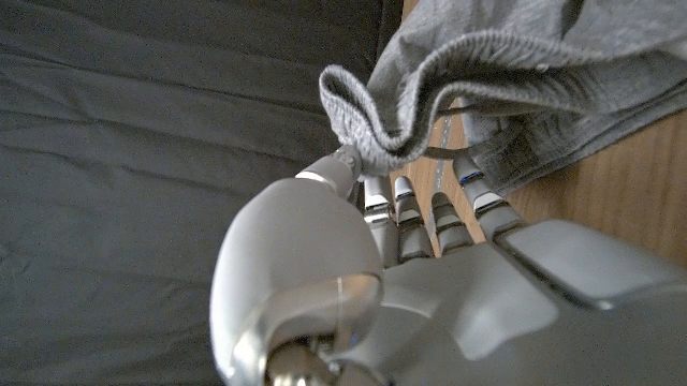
The depth of the spot at pixel (301, 24) is 503 mm.
From the lens, the spot at pixel (232, 108) is about 500 mm away.
The camera's distance to the spot at pixel (173, 131) comes out to 488 mm.
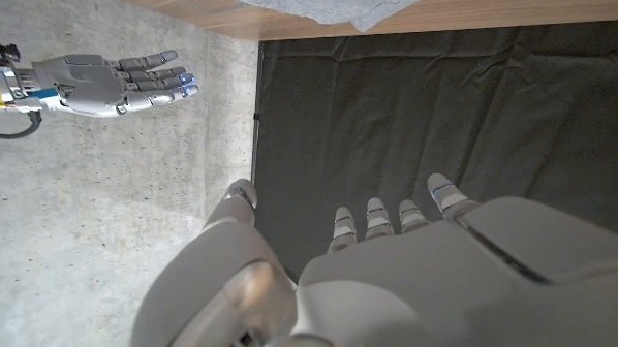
The depth of the spot at pixel (282, 21) is 628 mm.
From the lens, the spot at pixel (159, 50) is about 751 mm away.
The camera's distance to the spot at pixel (319, 131) comes out to 741 mm.
